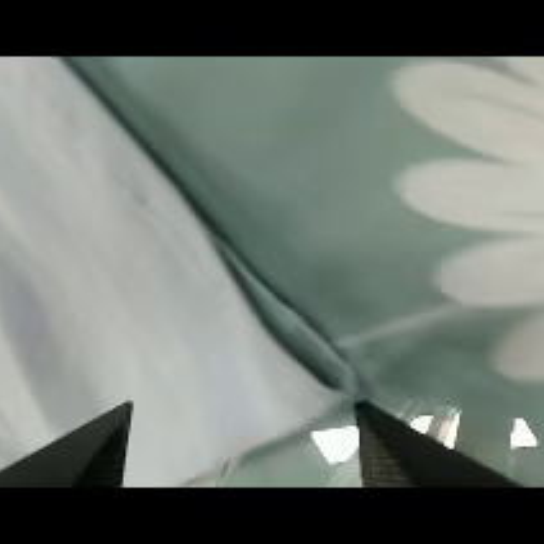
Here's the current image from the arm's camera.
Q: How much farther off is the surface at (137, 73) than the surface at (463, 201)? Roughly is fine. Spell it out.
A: thirty-eight millimetres
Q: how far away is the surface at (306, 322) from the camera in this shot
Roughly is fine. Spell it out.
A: one hundred seventy-nine millimetres
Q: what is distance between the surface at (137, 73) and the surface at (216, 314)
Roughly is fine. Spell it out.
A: eighty-one millimetres
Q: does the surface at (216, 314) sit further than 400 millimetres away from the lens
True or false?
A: false
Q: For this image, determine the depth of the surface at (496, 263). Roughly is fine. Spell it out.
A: one hundred thirty-four millimetres
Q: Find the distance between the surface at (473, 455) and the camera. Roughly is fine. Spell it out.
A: one hundred sixty-six millimetres
